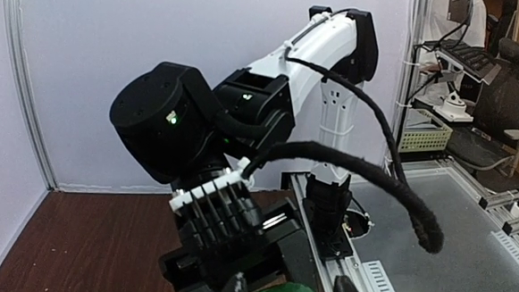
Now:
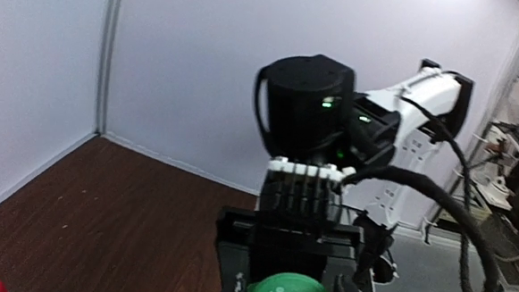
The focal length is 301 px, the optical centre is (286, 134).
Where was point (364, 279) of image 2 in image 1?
[338, 239]
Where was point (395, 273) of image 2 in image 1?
[369, 222]
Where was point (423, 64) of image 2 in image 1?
[312, 13]
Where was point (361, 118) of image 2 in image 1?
[244, 96]
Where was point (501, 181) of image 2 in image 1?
[455, 96]
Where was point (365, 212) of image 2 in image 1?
[312, 175]
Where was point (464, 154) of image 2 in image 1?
[401, 83]
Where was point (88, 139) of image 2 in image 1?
[44, 198]
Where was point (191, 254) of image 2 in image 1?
hidden
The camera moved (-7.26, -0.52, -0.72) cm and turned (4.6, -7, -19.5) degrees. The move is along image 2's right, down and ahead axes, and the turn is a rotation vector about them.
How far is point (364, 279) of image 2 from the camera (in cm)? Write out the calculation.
In image 1: (338, 239)
Lens distortion: too large to triangulate
Depth by eye ≈ 57.4 cm
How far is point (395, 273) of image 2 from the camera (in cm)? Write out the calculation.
In image 1: (369, 222)
Lens distortion: too large to triangulate
Depth by eye ≈ 62.3 cm
